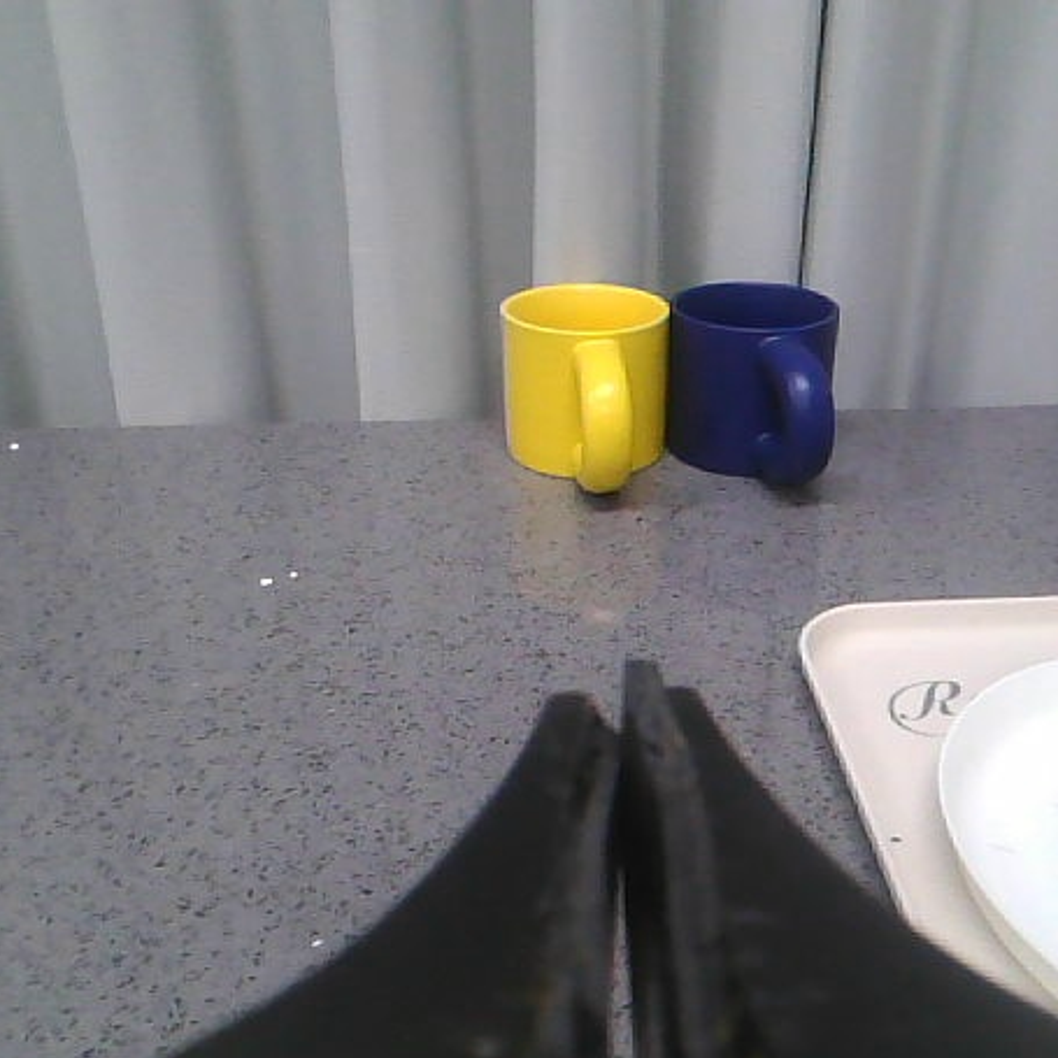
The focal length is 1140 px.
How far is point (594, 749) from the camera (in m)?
0.103
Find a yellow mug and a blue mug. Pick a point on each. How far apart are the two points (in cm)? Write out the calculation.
Yellow mug: pixel (584, 342), depth ≈ 56.4 cm
Blue mug: pixel (749, 408), depth ≈ 58.4 cm
Gap in the image plane ≈ 9.0 cm
Depth gap = 58.4 - 56.4 = 2.0 cm
Total distance = √(gap in the image plane² + depth gap²) = √(9.0² + 2.0²) = 9.2 cm
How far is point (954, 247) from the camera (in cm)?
66.8
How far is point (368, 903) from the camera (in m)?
0.336
